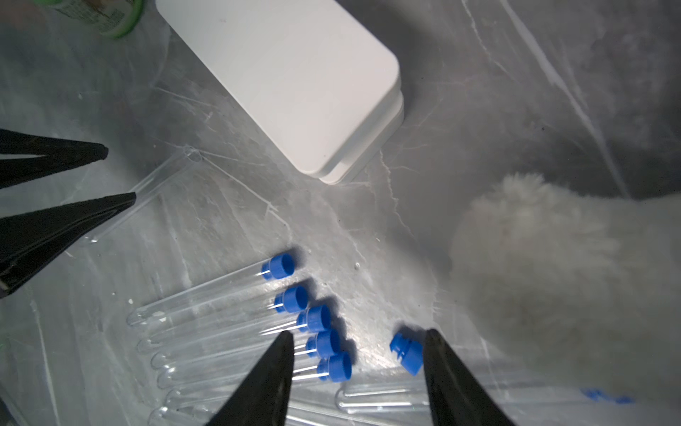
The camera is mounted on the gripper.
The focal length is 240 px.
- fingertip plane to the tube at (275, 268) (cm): 6.7
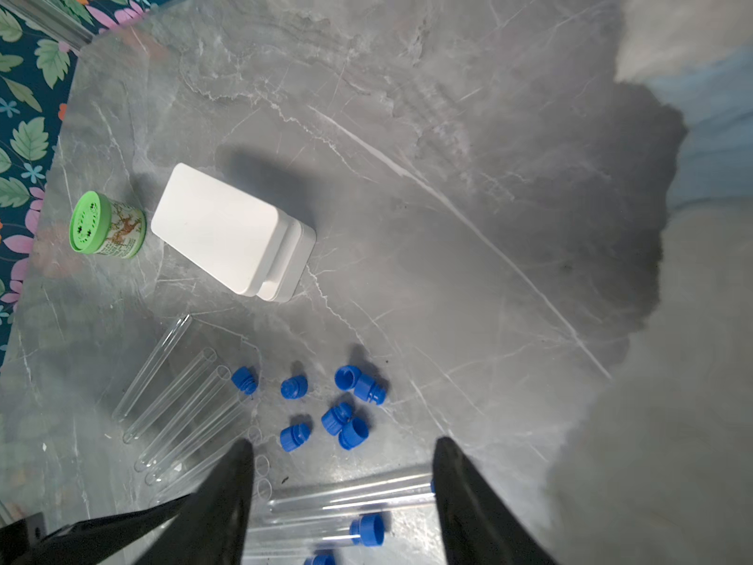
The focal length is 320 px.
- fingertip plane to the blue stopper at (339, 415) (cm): 9.7
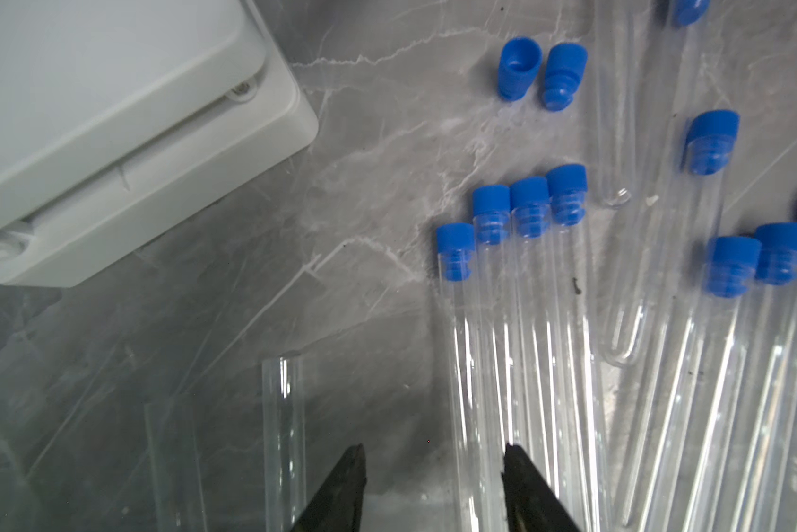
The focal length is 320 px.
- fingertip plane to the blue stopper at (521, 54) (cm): 9.7
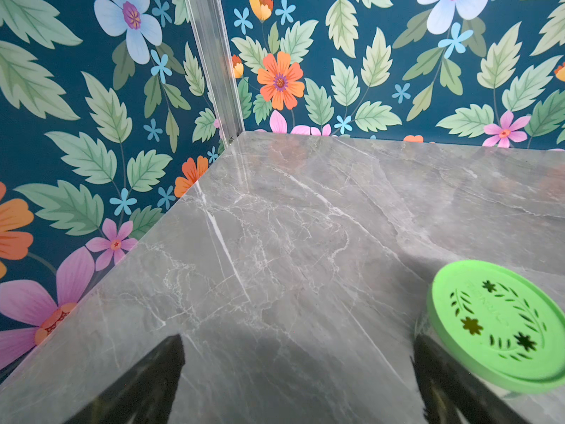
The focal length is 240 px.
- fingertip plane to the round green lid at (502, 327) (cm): 2.6
